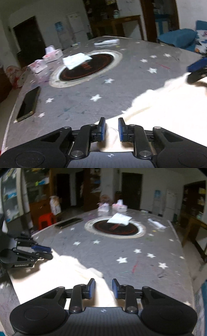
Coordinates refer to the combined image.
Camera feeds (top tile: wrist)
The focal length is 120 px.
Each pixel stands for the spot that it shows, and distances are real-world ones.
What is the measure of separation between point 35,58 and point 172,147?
4991mm

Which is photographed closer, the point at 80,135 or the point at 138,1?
the point at 80,135

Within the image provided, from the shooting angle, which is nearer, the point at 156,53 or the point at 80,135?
the point at 80,135

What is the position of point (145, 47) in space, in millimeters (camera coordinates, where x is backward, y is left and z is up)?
(-470, -183, 165)

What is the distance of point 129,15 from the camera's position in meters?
2.424

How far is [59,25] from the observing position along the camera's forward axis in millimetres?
4045

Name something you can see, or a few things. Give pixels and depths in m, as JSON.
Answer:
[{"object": "cream-white garment", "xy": [170, 111], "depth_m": 0.158}, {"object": "phone", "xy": [28, 104], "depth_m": 0.316}, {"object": "grey star-patterned table", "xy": [82, 94], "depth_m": 0.287}, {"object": "white folded cloth", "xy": [76, 60], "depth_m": 0.554}, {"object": "round black hotplate", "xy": [87, 67], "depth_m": 0.450}]

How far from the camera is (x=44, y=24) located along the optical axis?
12.368ft

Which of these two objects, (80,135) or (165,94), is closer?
(80,135)

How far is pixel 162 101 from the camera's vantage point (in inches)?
6.93

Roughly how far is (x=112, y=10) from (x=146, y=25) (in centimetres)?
136.9

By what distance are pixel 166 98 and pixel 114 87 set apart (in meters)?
0.128

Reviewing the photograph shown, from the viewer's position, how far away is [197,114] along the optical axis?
0.137 metres

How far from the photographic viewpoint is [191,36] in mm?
1071

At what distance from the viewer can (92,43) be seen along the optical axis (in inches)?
32.24

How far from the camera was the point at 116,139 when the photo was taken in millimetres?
142

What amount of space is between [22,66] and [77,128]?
434.7 centimetres

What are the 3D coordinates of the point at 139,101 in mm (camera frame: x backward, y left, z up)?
(-191, -61, -29)
